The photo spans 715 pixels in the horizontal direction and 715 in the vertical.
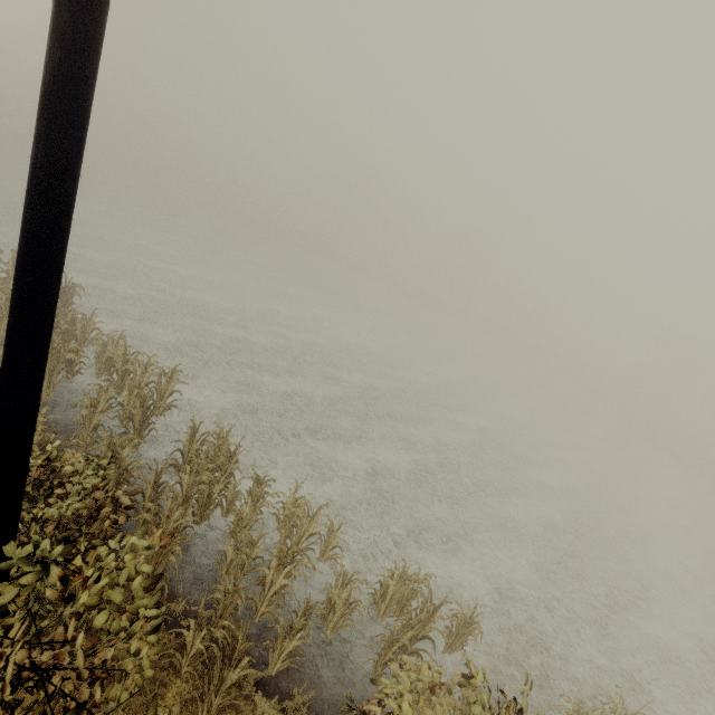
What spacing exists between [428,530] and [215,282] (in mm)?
22801

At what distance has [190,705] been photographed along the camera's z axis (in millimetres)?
5398

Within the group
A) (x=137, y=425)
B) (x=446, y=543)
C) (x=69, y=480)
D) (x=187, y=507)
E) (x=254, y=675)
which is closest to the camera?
(x=69, y=480)

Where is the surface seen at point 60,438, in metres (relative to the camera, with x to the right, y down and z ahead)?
(-7.31, 2.00, 8.81)

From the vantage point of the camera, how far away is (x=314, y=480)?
36.7 ft

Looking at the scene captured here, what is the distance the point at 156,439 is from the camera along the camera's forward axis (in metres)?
10.1

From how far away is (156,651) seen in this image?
3.54 metres

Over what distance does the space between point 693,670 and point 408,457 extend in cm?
1000

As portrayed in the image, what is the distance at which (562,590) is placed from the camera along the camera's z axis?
438 inches

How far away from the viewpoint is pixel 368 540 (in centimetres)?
988

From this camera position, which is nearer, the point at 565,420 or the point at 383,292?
the point at 565,420

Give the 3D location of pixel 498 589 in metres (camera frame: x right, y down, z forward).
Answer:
(4.00, 6.57, 10.12)

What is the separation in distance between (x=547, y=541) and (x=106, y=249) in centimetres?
2906

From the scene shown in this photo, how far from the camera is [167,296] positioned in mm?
20125

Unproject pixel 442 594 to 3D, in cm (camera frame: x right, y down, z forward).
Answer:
(220, 612, 921)

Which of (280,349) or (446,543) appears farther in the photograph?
(280,349)

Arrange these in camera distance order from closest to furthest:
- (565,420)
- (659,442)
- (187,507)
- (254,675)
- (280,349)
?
(254,675) < (187,507) < (280,349) < (565,420) < (659,442)

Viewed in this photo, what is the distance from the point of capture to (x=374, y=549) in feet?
31.8

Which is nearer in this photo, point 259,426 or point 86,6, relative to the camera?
point 86,6
